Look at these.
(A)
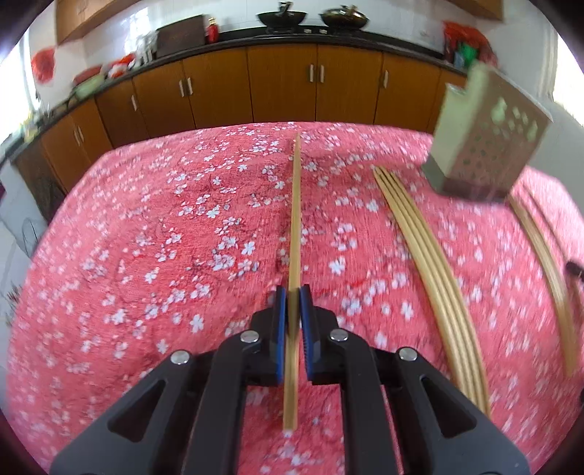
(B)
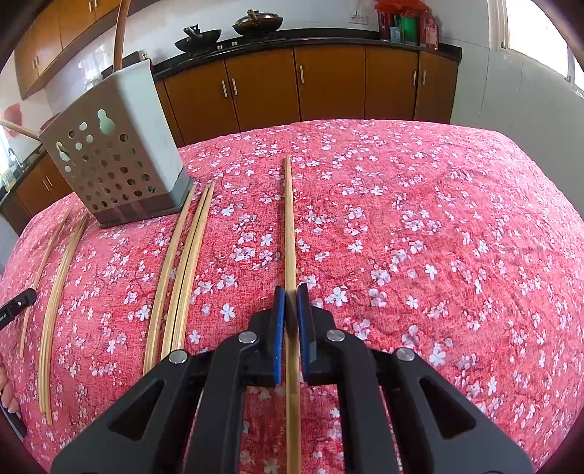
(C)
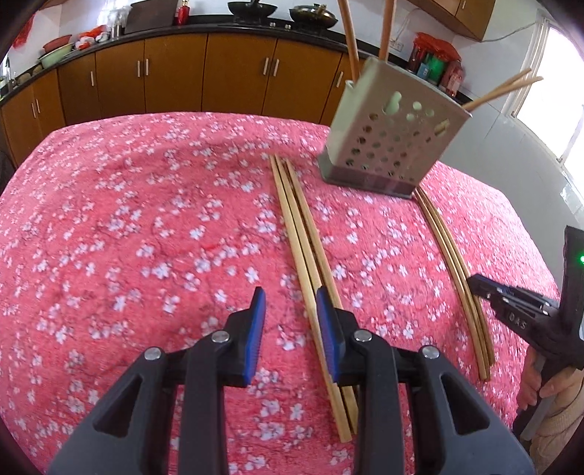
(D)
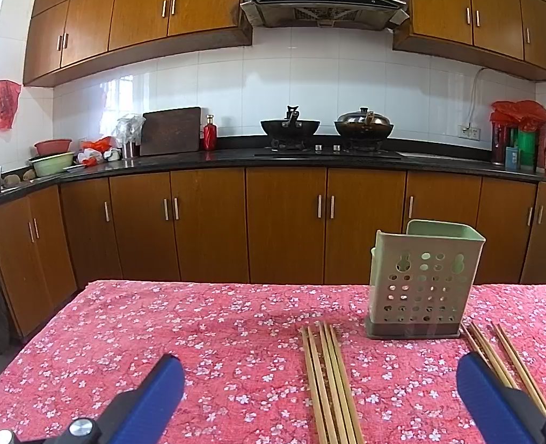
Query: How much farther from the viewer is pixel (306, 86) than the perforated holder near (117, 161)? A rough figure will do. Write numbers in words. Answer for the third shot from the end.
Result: ninety-six centimetres
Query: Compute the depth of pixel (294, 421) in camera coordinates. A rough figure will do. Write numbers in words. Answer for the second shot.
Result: eight centimetres
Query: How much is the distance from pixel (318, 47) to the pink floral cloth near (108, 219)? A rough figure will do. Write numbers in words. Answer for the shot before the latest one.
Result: one hundred thirty-five centimetres
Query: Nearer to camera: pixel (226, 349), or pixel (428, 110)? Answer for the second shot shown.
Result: pixel (226, 349)
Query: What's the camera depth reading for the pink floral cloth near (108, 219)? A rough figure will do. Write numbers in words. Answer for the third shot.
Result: fifteen centimetres
